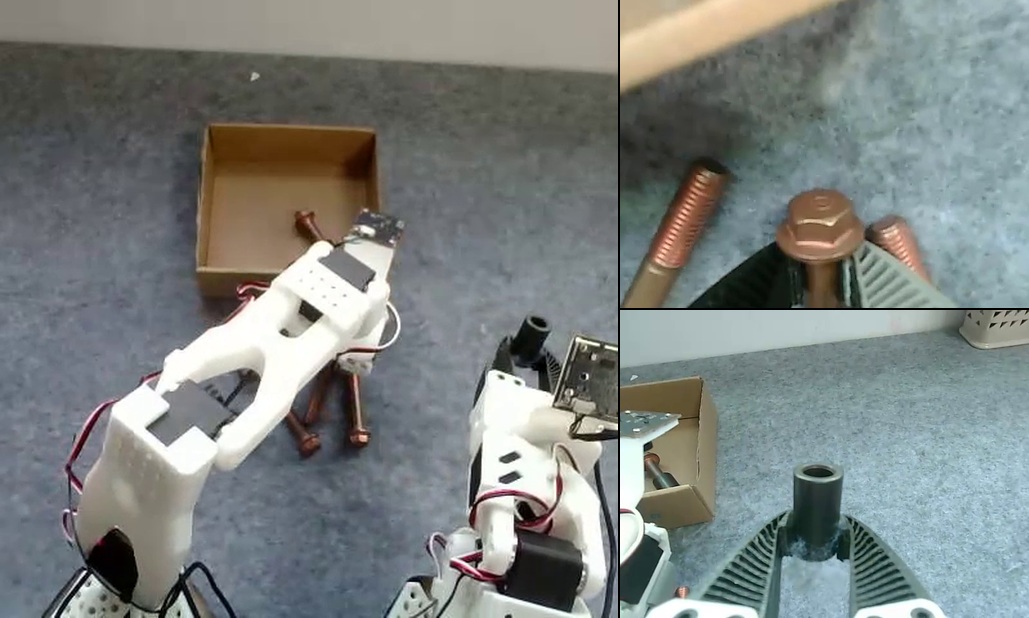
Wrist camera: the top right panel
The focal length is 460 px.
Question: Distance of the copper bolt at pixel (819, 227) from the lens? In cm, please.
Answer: 10.6 cm

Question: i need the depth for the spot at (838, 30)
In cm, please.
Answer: 10.4 cm

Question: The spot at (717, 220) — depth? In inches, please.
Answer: 4.8 in

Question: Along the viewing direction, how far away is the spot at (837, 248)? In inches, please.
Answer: 4.1 in

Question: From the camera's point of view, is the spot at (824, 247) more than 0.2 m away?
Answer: No

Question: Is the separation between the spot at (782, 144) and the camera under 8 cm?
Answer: No

